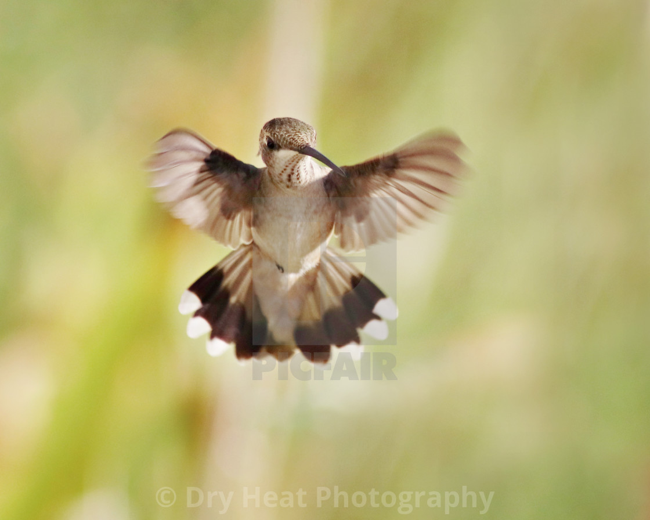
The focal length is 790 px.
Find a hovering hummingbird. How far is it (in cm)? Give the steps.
Pixel: (297, 234)
Edges: (183, 294), (463, 169)
Span in pixels = √((463 − 183)² + (294 − 169)²) = 307 px
True span ≈ 8.8 cm
Distance = focal length × true span / span in pixels = 790 × 8.8 / 307 = 22.6 cm
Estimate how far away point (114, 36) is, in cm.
29.2
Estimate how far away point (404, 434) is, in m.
0.32
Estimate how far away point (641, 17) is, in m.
0.33
